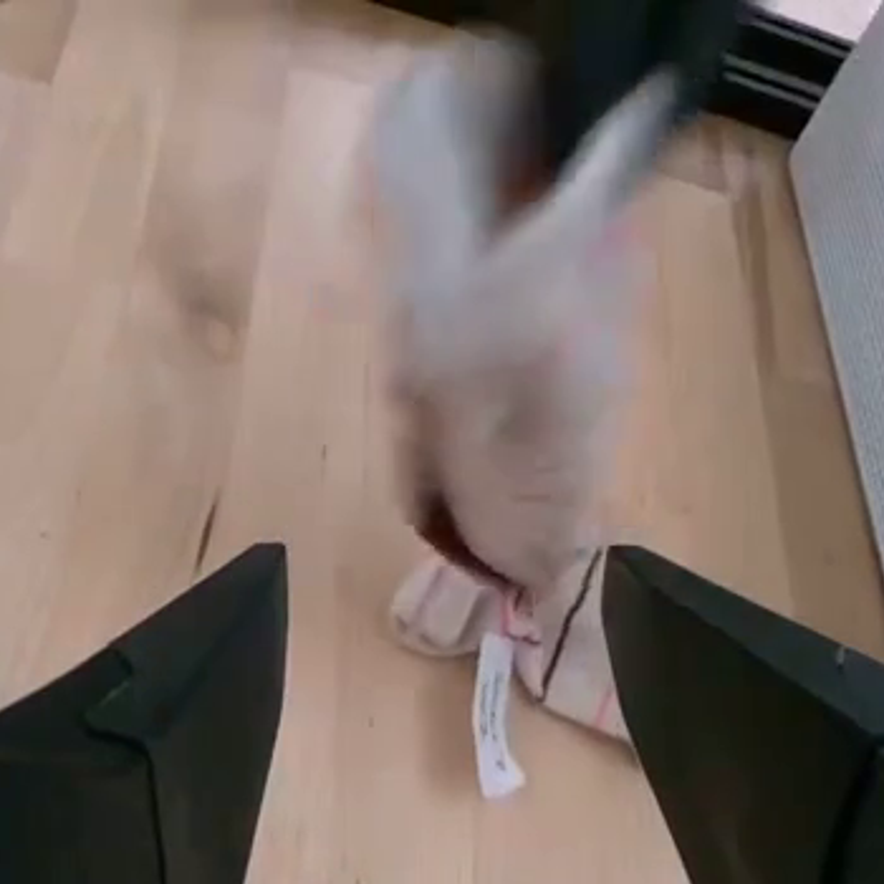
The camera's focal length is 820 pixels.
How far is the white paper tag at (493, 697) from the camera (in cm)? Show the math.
Actual size ≈ 5.3 cm
Edges: (487, 632), (502, 793)
Size in the image = √((502 − 487)² + (793 − 632)²) = 162 px
Depth = focal length × actual size ÷ size in the image = 820 × 5.3 ÷ 162 = 26.8 cm
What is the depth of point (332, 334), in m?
0.327
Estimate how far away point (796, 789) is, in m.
0.067
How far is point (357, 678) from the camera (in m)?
0.277
